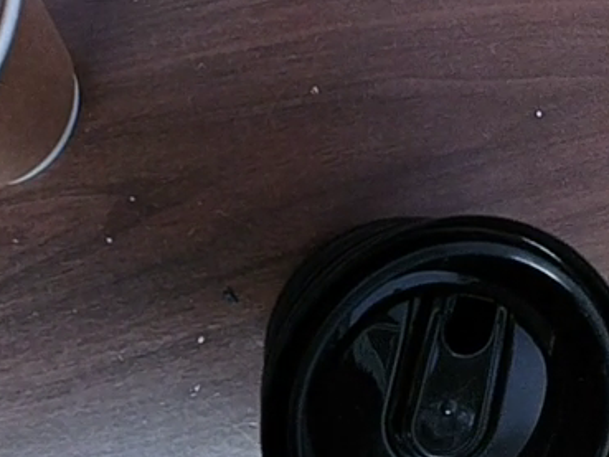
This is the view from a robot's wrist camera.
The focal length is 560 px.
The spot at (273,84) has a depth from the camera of 19.8cm.
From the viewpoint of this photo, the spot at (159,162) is 19.3cm away.
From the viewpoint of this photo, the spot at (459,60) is 20.5cm away.
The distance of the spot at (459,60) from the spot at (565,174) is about 6.2cm.
